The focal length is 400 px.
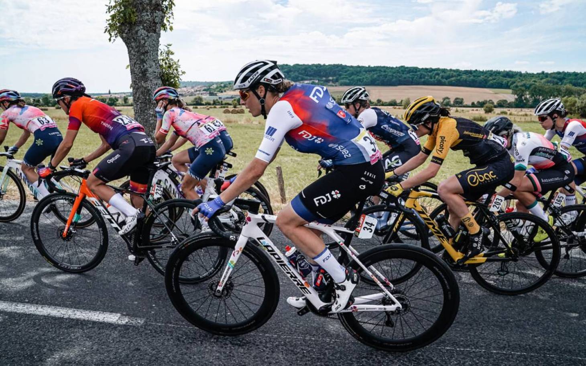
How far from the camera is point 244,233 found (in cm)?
345

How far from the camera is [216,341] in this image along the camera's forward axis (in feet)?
11.8

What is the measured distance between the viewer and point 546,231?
455cm

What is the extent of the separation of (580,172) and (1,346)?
7536 mm

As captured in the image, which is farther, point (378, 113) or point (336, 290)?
point (378, 113)

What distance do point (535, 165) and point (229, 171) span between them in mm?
12709

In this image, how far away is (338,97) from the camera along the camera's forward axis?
41.6 m

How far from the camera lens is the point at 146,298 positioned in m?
4.31

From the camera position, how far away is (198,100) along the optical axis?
6606cm

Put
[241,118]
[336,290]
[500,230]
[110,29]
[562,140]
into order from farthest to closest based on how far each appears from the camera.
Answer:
1. [241,118]
2. [110,29]
3. [562,140]
4. [500,230]
5. [336,290]

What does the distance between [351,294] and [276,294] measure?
652 millimetres

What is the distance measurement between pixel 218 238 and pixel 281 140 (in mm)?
1053

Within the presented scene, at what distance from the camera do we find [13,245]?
575 cm

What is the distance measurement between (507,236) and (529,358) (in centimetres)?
187

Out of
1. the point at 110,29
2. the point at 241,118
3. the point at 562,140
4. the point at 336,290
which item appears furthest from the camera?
the point at 241,118

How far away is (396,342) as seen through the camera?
3.46 meters

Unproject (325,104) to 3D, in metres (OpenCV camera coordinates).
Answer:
(0.26, -0.63, 3.24)

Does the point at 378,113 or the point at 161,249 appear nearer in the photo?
the point at 161,249

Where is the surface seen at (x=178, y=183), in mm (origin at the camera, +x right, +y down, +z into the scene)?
(-1691, 12, 5969)

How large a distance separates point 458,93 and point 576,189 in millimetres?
57221

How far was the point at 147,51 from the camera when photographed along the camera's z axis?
941 centimetres

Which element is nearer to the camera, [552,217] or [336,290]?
[336,290]

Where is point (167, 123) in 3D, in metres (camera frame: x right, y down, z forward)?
(-1.97, -0.94, 6.37)
